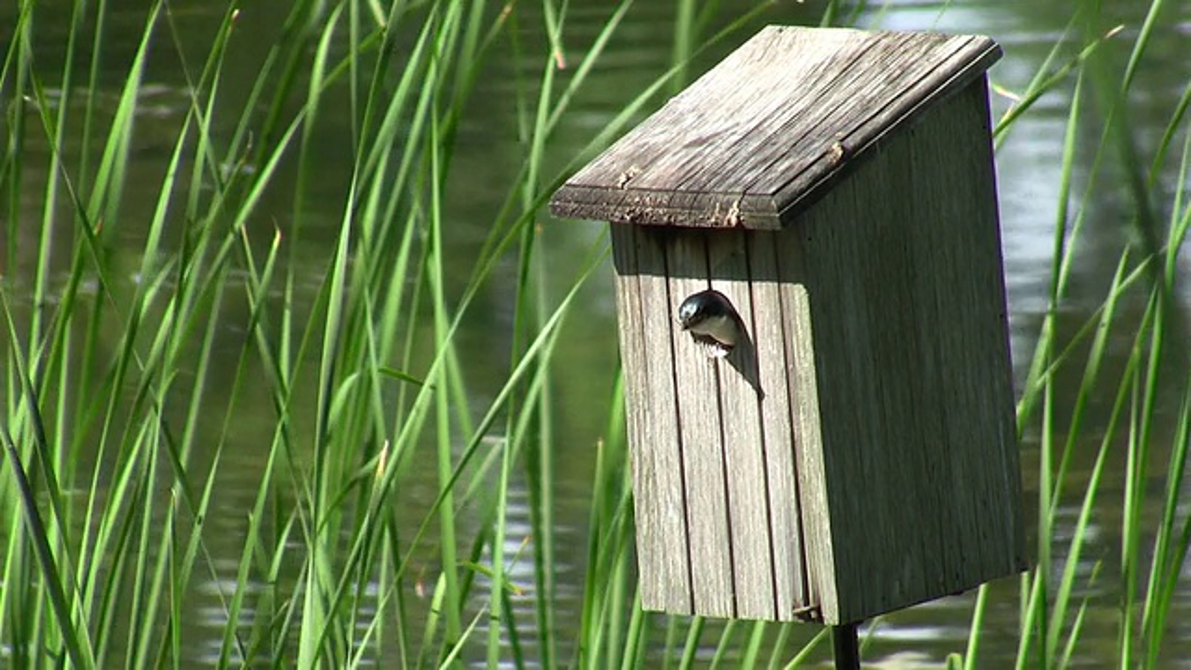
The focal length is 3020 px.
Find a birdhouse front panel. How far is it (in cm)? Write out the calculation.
Pixel: (721, 425)
Opposite edges: (698, 231), (739, 615)
Size in the image = √((739 − 698)² + (615 − 231)²) = 386 px
Real size ≈ 24.4 cm
Distance = focal length × real size ÷ size in the image = 3020 × 24.4 ÷ 386 = 190.9 cm
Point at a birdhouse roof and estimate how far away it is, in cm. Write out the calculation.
Pixel: (771, 127)
Opposite edges: (555, 213), (987, 38)
Size in the image = √((987 − 555)² + (213 − 38)²) = 466 px
Real size ≈ 29.1 cm
Distance = focal length × real size ÷ size in the image = 3020 × 29.1 ÷ 466 = 188.6 cm
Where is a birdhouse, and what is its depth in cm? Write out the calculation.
Pixel: (814, 328)
Opposite edges: (808, 32), (819, 618)
Size in the image = √((819 − 808)² + (618 − 32)²) = 586 px
Real size ≈ 37.0 cm
Distance = focal length × real size ÷ size in the image = 3020 × 37.0 ÷ 586 = 190.7 cm
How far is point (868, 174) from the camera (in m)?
1.890
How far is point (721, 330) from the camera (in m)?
1.890
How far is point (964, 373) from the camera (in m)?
1.961
